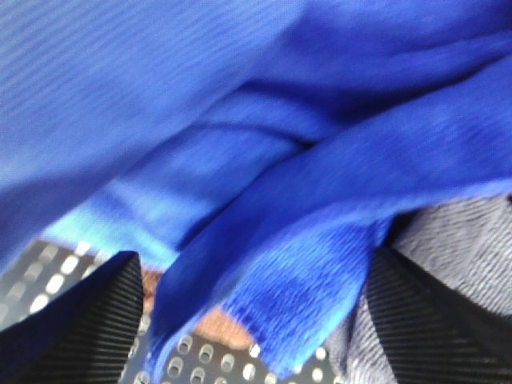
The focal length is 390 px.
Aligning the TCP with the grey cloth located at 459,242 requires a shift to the right.
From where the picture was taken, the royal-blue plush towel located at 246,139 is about 4 inches away.
